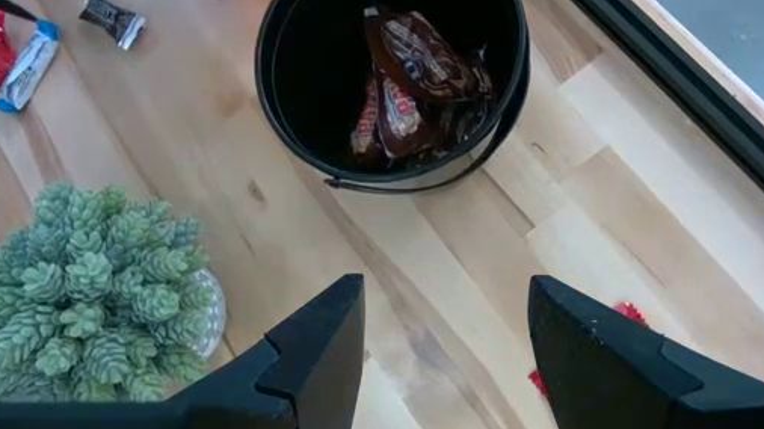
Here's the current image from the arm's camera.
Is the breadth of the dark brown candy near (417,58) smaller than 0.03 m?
no

